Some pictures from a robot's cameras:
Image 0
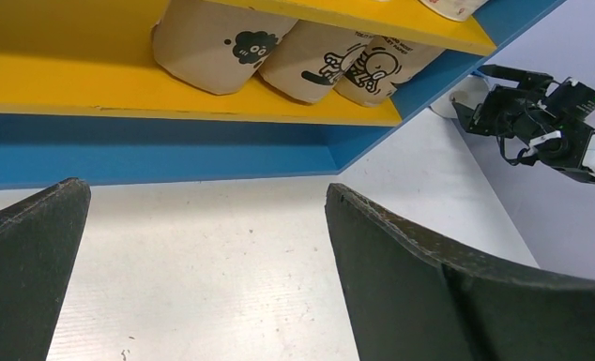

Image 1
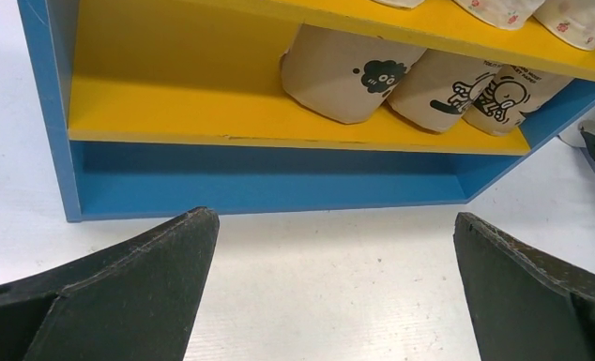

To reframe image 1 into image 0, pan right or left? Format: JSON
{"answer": "right"}
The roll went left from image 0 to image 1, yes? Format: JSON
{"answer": "no"}
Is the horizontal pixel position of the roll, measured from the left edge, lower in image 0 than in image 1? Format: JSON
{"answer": "yes"}
